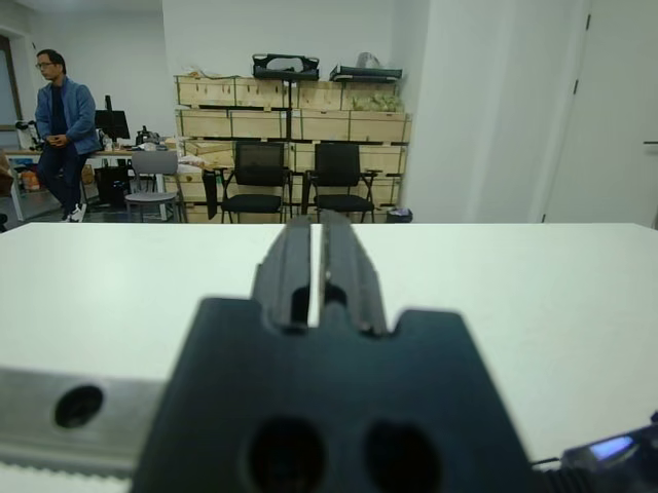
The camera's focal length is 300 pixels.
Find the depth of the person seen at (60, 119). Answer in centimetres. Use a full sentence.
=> Relative to the camera, the person seen at (60, 119) sits at a depth of 246.8 cm.
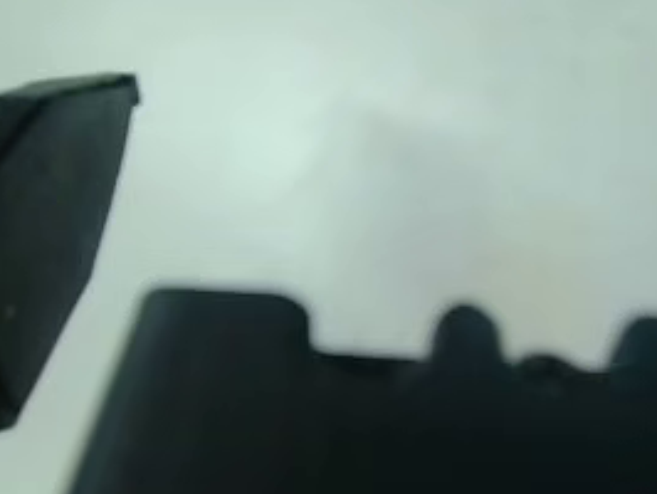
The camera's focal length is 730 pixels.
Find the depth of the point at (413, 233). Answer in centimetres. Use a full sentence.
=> Relative to the camera, the point at (413, 233) sits at a depth of 15.8 cm.
